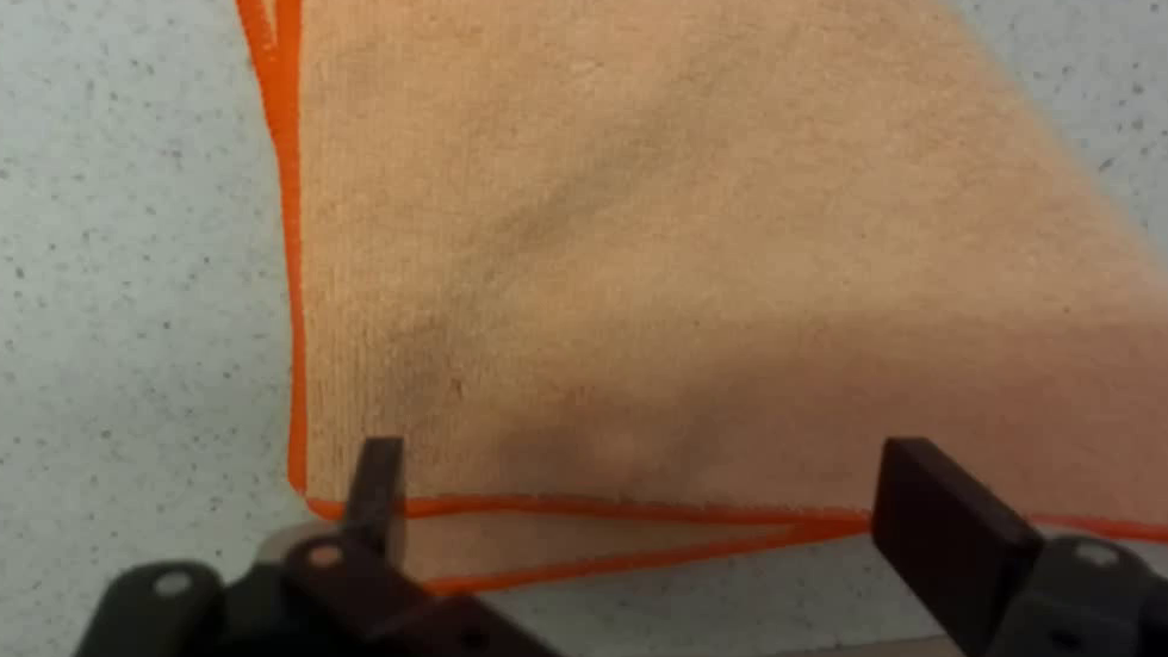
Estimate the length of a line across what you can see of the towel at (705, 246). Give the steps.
True span ≈ 20.6 cm
Edge pixels: (286, 246), (1147, 246)
Apparent span = 1147 - 286 = 861 px
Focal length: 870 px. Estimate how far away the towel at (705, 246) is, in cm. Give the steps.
Distance from the camera = focal length × true span / apparent span = 870 × 20.6 / 861 = 20.8 cm
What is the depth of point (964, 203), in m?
0.21
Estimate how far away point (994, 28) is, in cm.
19.4
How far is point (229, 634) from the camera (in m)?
0.11
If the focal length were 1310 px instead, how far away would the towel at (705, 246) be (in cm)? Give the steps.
Distance from the camera = focal length × true span / apparent span = 1310 × 20.6 / 861 = 31.3 cm
